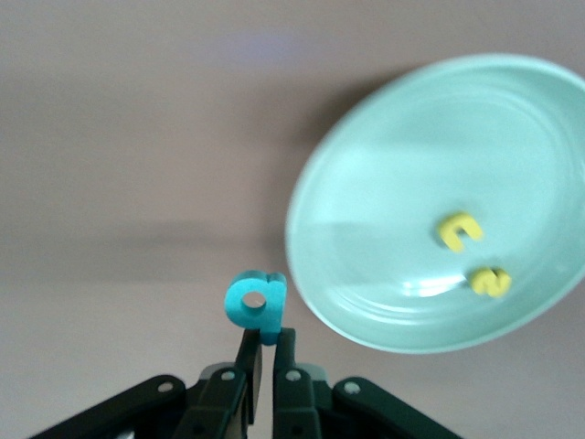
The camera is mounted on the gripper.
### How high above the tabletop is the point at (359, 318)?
Roughly 0.018 meters.

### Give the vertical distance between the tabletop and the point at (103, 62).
Roughly 0.000 meters.

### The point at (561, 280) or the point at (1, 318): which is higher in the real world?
The point at (561, 280).

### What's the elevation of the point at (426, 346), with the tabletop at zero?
Roughly 0.026 meters.

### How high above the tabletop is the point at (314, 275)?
Roughly 0.019 meters.

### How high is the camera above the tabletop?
Roughly 0.202 meters.

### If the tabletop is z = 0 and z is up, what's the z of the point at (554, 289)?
Roughly 0.024 meters.

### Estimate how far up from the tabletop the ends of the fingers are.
Roughly 0.088 meters.

